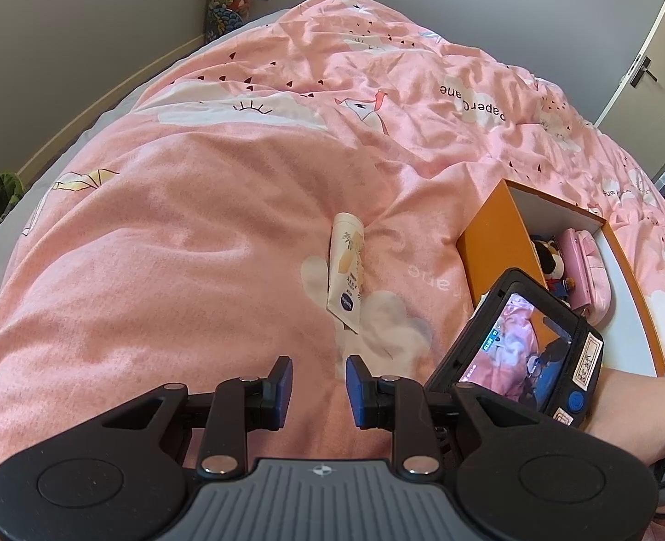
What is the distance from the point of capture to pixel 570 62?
1.41 m

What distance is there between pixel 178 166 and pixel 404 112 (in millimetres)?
409

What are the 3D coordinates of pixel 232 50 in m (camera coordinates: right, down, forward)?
(-0.165, -0.377, 0.481)

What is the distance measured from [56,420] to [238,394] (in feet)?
0.28

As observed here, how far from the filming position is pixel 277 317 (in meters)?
0.21

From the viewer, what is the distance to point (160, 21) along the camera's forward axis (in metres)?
1.25

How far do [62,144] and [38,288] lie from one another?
152.5 centimetres

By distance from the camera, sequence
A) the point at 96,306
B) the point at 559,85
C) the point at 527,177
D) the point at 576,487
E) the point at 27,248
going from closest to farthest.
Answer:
the point at 576,487 < the point at 96,306 < the point at 27,248 < the point at 527,177 < the point at 559,85

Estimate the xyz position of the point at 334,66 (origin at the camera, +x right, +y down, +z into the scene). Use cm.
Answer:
(0.6, -38.3, 56.5)

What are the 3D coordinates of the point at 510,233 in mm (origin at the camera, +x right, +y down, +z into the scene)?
(178, -38, 310)

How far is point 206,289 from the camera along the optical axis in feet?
0.57

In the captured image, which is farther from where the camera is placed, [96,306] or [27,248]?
[27,248]

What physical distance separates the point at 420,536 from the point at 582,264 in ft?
1.44

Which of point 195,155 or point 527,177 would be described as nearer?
point 195,155

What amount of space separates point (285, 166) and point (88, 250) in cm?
19.7

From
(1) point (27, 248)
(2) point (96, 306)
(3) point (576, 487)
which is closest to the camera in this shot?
(3) point (576, 487)

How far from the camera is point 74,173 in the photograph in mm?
219

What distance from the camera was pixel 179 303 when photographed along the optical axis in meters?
0.16

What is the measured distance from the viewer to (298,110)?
391 millimetres

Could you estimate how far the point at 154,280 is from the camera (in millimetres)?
158

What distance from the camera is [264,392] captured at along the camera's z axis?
0.324 ft

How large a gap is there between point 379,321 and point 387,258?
0.228 feet
